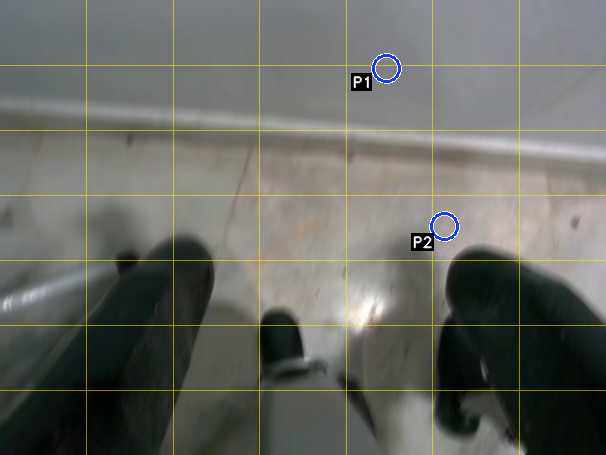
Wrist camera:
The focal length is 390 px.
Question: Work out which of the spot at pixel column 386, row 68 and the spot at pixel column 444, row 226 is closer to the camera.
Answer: the spot at pixel column 386, row 68

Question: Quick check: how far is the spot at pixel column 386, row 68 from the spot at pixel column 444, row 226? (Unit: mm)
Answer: 348 mm

